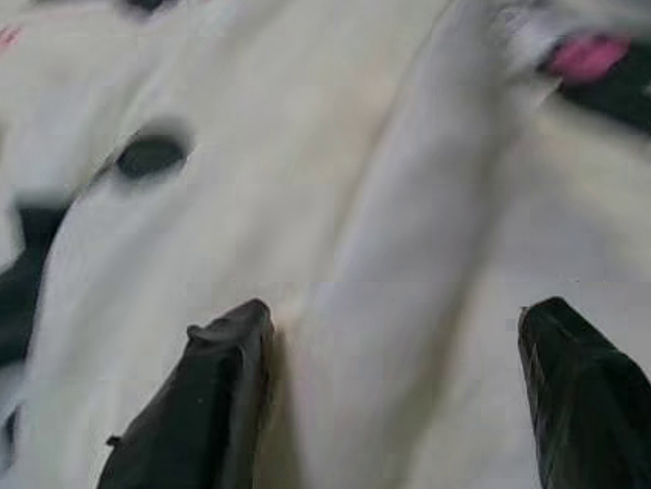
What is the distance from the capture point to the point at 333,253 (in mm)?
121

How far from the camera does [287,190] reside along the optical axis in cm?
13.5

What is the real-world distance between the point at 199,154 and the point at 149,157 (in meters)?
0.016

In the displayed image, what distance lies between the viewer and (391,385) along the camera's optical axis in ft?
0.350

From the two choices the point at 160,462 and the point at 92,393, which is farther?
the point at 92,393

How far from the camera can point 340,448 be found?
0.099m

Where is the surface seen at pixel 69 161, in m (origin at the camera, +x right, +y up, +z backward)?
(-0.080, 0.026, -0.194)

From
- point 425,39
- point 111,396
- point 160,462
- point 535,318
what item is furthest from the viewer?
point 425,39

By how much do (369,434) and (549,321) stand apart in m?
0.034

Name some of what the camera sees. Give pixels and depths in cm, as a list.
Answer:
- blanket (380, 195): 12.6 cm

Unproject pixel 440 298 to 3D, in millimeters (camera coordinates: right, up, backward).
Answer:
(22, -10, -120)

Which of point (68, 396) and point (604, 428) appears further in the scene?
point (68, 396)

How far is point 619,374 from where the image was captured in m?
0.081

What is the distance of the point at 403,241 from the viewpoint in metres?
0.122

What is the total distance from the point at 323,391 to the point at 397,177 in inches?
1.91

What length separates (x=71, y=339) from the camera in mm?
137

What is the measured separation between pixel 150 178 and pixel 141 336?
0.043 metres

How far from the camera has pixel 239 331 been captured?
94 mm
